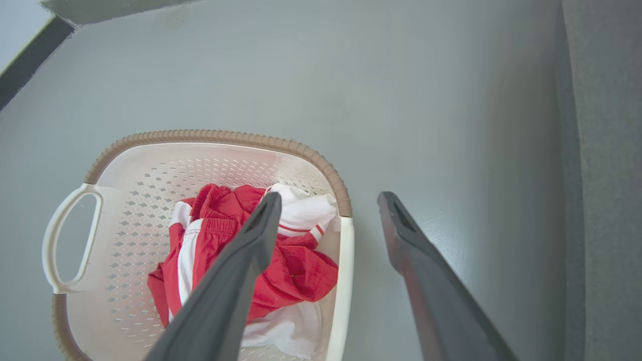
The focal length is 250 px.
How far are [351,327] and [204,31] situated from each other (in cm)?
55.0

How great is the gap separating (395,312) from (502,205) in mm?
171

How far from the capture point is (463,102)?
12.31 inches

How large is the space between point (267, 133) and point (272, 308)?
0.239 m

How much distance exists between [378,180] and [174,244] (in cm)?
27.2

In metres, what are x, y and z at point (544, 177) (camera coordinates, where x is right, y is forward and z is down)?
(0.248, 0.266, 0.000)

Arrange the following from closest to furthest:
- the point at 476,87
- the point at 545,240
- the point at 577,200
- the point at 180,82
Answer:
the point at 577,200 < the point at 545,240 < the point at 476,87 < the point at 180,82

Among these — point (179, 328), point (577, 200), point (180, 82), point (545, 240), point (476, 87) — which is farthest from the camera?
point (180, 82)

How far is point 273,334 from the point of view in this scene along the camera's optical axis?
264mm

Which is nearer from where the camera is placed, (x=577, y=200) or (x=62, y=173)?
(x=577, y=200)

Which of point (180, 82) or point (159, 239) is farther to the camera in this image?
point (180, 82)

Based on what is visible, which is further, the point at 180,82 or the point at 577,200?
the point at 180,82

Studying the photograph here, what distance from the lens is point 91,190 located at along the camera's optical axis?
0.819 ft

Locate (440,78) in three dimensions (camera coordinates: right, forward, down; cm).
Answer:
(16.0, 32.8, -13.4)

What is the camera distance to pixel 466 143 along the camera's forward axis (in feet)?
0.984

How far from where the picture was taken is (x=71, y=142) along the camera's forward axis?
47.9 centimetres

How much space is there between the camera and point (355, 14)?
0.385 metres

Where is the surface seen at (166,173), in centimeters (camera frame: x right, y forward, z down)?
(-18.6, 29.0, -0.5)

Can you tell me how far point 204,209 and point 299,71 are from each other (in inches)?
9.85

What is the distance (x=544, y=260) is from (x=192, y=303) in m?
0.327

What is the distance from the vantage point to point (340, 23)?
388 millimetres

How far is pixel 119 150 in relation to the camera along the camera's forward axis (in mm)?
248

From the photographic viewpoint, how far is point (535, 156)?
0.900 feet
